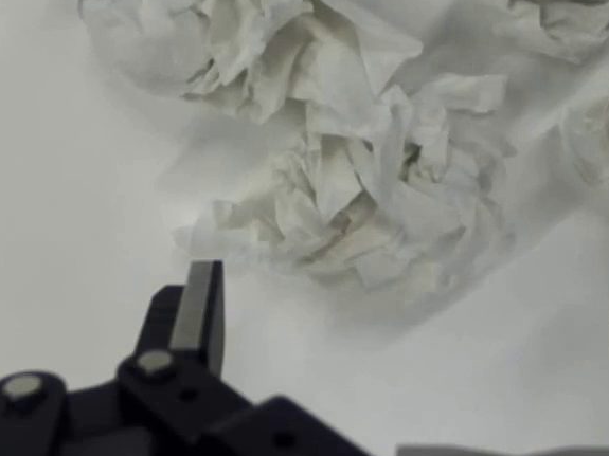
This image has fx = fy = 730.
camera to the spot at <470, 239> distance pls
Roughly 0.174 m from the viewpoint.
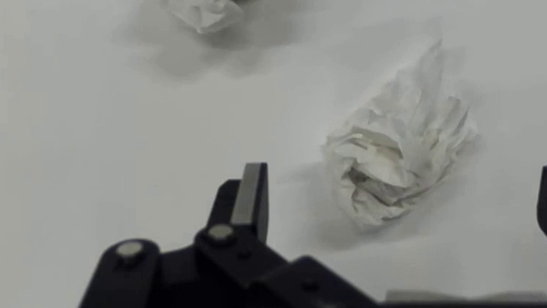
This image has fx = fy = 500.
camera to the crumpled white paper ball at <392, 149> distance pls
Roughly 0.175 m from the viewpoint.
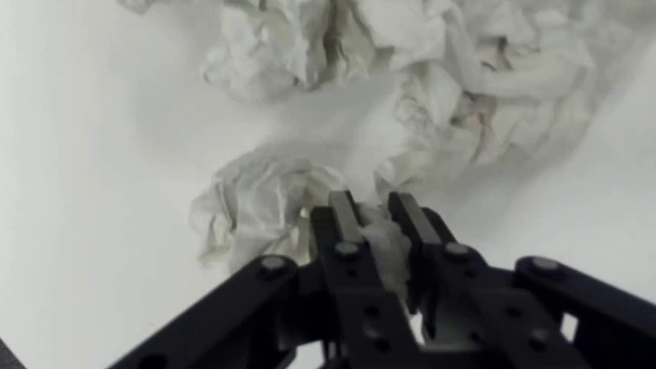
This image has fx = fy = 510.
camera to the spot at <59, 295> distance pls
Roughly 0.231 m from the viewpoint.
